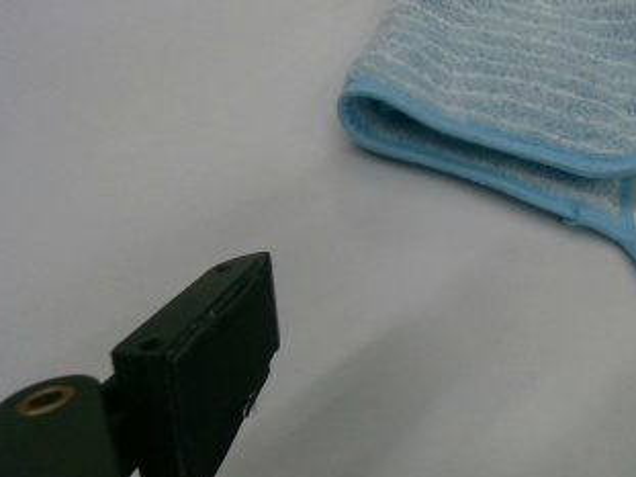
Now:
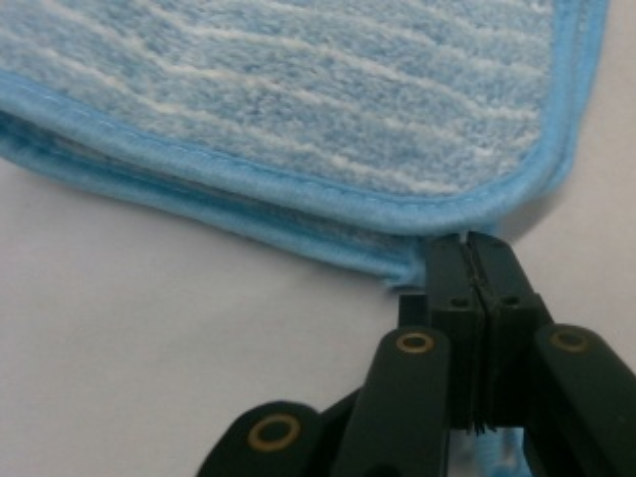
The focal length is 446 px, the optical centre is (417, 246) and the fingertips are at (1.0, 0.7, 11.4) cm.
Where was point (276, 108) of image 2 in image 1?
[513, 110]
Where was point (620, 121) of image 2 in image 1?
out of view
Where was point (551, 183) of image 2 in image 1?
out of view
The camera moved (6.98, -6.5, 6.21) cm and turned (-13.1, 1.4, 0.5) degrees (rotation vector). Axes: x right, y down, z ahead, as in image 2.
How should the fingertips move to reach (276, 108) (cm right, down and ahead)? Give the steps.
Same point in image 1: (513, 110)
Lens distortion: small
Without the rotation = (513, 110) rotated by (13.1, -1.4, -0.5) degrees = (509, -12)
Shift in x = 509 − 276 = 233 px
Pixels from centre = 509 − 417 = 92 px
Depth = (focal length × move right − pixels from centre × move ahead) ÷ shift = (446 × 6.98 − 92 × 6.21) ÷ 233 = (3113.08 − 571.32) ÷ 233 = 2541.76 ÷ 233 = 10.9 cm
Right of the camera = (x − centre x) × depth ÷ focal length = (276 − 417) × 10.9 ÷ 446 = -3.4 cm
Down from the camera = (y − centre y) × depth ÷ focal length = (108 − 246) × 10.9 ÷ 446 = -3.4 cm
From the fingertips = (right, down, depth) − fingertips = (-3.4, -3.4, 10.9) − (1.0, 0.7, 11.4) = (-4.4, -4.1, -0.5) cm
If I closed now, would that point be between the fingertips? no
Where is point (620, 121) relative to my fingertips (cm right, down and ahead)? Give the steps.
Same point in image 1: out of view, so can't triangulate
Estimated depth ≈ 14.8 cm
Right of the camera = (x − centre x) × depth ÷ focal length = (620 − 417) × 14.8 ÷ 446 = 6.7 cm
Down from the camera = (y − centre y) × depth ÷ focal length = (121 − 246) × 14.8 ÷ 446 = -4.1 cm
From the fingertips = (right, down, depth) − fingertips = (6.7, -4.1, 14.8) − (1.0, 0.7, 11.4) = (5.7, -4.8, 3.4) cm
If I closed now, would that point be between the fingertips? no
